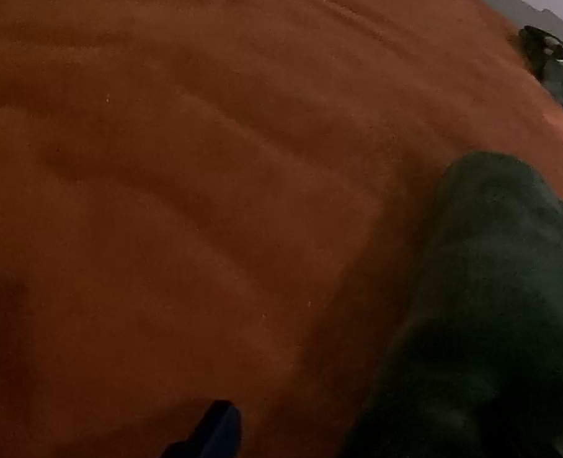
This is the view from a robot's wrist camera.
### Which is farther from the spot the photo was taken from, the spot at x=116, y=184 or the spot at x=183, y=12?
the spot at x=183, y=12

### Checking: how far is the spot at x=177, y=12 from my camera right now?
about 24.3 centimetres

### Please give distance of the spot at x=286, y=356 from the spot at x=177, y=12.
about 25.0 centimetres

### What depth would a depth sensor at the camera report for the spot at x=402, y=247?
about 16.3 centimetres

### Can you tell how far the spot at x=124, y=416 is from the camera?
about 9.7 centimetres

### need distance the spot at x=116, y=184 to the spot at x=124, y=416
about 8.7 centimetres

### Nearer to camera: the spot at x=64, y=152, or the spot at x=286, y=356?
the spot at x=286, y=356

